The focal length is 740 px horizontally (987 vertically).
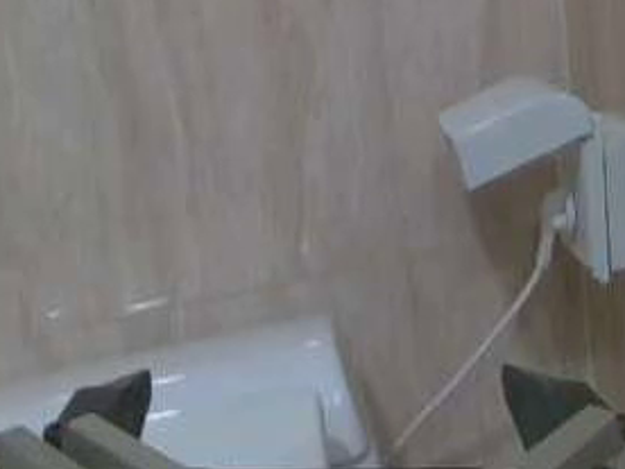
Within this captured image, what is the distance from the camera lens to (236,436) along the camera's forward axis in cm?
51.2

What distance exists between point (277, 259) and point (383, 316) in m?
0.11

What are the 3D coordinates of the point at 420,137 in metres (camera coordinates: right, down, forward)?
(0.103, -0.072, 0.706)

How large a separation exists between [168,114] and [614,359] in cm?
44.8

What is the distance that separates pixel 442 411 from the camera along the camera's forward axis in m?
0.74

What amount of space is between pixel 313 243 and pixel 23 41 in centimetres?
30.5

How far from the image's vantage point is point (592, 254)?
0.60 meters

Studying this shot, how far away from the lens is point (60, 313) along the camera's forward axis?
2.316 feet

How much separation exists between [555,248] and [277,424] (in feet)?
1.09

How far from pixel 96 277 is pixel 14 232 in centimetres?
8.2

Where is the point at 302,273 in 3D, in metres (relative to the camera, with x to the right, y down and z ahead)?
(-0.010, 0.027, 0.718)

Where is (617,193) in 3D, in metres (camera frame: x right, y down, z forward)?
(0.242, -0.025, 0.586)

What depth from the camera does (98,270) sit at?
704 millimetres

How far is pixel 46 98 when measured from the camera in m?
0.67

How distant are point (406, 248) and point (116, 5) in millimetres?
325

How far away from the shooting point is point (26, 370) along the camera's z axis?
71.4 cm

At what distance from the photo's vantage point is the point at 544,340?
0.74 meters

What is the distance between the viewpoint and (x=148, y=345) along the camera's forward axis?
72.1 centimetres
